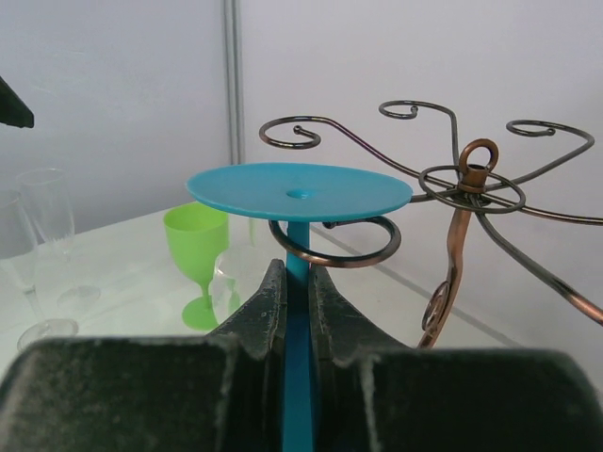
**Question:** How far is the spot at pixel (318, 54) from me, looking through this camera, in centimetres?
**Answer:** About 67.5 centimetres

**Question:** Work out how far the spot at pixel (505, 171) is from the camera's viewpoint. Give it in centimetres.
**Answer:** About 49.4 centimetres

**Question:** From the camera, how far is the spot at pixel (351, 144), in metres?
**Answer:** About 0.683 metres

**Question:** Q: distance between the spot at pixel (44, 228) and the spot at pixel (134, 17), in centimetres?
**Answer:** About 48.2 centimetres

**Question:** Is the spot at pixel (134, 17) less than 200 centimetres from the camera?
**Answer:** Yep

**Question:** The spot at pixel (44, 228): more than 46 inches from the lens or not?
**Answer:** Nope

